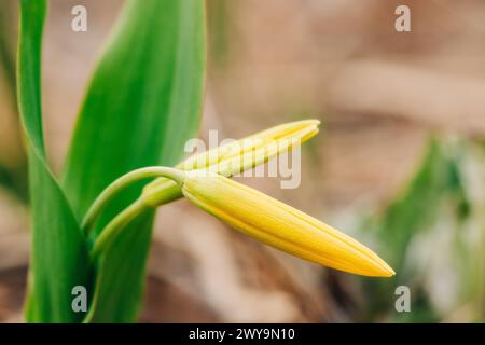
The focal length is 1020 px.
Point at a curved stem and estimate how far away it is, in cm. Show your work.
Location: (124, 184)
Edge pixels: (81, 224), (174, 168)
Span in the image = sqrt((174 - 81)^2 + (224 - 168)^2) = 109 px
Real span ≈ 1.5 cm
Distance = focal length * real span / span in the image = 1020 * 1.5 / 109 = 14.0 cm
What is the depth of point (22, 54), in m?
0.14
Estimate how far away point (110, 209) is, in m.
0.16
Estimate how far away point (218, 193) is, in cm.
13.2
